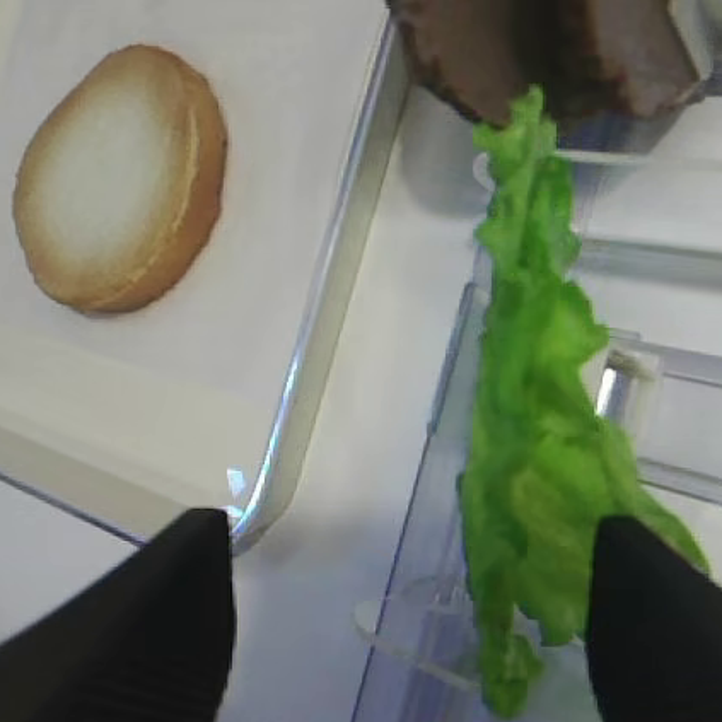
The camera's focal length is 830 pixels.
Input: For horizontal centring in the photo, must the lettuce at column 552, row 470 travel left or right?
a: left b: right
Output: a: left
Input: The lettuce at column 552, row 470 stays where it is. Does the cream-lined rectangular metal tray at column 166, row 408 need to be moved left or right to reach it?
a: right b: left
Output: a: right
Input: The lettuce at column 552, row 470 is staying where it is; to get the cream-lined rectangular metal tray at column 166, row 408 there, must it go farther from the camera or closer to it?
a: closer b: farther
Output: a: closer
